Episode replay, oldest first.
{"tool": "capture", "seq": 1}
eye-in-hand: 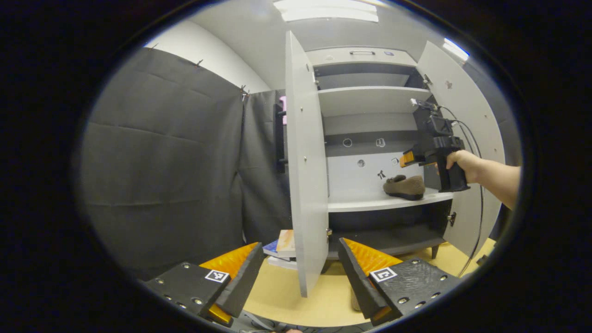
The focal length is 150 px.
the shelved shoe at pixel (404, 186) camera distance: 42.6 centimetres.
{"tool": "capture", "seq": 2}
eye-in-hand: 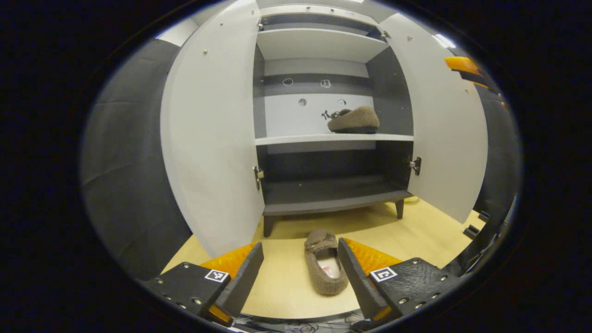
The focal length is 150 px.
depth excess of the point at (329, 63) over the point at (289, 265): 22.0 centimetres.
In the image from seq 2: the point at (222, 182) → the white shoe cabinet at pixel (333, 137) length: 26.7 centimetres.
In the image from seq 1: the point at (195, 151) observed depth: 73.7 centimetres.
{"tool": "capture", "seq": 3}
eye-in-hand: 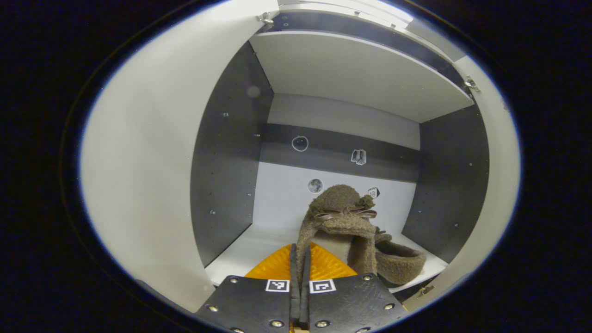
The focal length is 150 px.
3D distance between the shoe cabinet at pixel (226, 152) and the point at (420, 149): 54.9 centimetres.
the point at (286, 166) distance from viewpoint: 38.3 centimetres.
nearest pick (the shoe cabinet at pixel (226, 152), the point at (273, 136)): The shoe cabinet at pixel (226, 152).
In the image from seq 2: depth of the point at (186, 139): 11.7 centimetres.
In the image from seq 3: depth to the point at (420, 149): 36.2 centimetres.
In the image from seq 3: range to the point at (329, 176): 37.4 centimetres.
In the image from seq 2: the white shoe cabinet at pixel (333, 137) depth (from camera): 34.1 centimetres.
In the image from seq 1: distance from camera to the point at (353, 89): 46.1 centimetres.
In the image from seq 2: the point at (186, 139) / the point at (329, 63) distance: 73.1 centimetres.
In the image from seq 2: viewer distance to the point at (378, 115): 57.0 centimetres.
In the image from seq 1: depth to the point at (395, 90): 40.5 centimetres.
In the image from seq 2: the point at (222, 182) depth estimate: 19.4 centimetres.
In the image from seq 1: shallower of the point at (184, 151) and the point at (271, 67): The point at (184, 151).
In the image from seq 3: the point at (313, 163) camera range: 37.8 centimetres.
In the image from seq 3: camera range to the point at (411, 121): 36.6 centimetres.
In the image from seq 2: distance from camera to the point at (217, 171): 18.3 centimetres.
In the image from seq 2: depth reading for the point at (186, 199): 11.1 centimetres.
